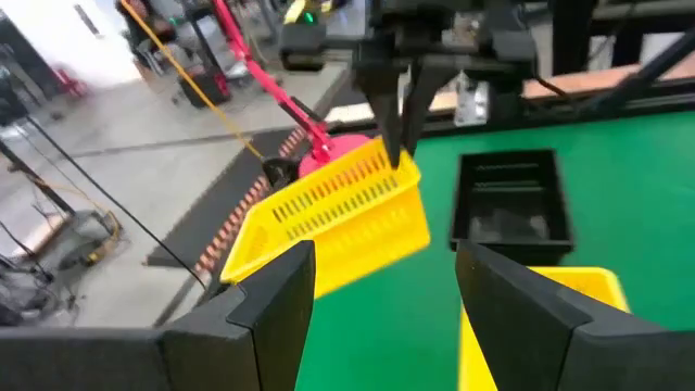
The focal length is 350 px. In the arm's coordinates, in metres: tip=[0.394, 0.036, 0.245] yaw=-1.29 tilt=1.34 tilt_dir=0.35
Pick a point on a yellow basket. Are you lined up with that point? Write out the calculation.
Yellow basket: at (349, 223)
Going straight down, the gripper lands: below the image
Error right in the image ~ -0.028 m
Error up in the image ~ 0.100 m
Image right, in the arm's axes = (cos(yaw), sin(yaw)) = (cos(-1.29), sin(-1.29)) = (0.277, -0.961)
Image up, in the arm's axes = (-sin(yaw), cos(yaw)) = (0.961, 0.277)
Move = error right * image right + error up * image up = -0.028 * (0.277, -0.961) + 0.100 * (0.961, 0.277) = (0.088, 0.055) m
Target = tip + move = (0.394, 0.036) + (0.088, 0.055) = (0.482, 0.091) m
Distance to move = sqrt(0.088**2 + 0.055**2) = 0.104 m
Lined up (within 0.02 m)? 0.104 >= 0.02, so no
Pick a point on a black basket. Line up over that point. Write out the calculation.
Black basket: at (510, 217)
Going straight down, the gripper lands: below the image
Error right in the image ~ 0.129 m
Error up in the image ~ 0.266 m
Image right, in the arm's axes = (cos(yaw), sin(yaw)) = (cos(-1.29), sin(-1.29)) = (0.277, -0.961)
Image up, in the arm's axes = (-sin(yaw), cos(yaw)) = (0.961, 0.277)
Move = error right * image right + error up * image up = 0.129 * (0.277, -0.961) + 0.266 * (0.961, 0.277) = (0.291, -0.050) m
Target = tip + move = (0.394, 0.036) + (0.291, -0.050) = (0.685, -0.014) m
Distance to move = sqrt(0.291**2 + (-0.050)**2) = 0.295 m
Already lined up (within 0.02 m)? 0.295 >= 0.02, so no
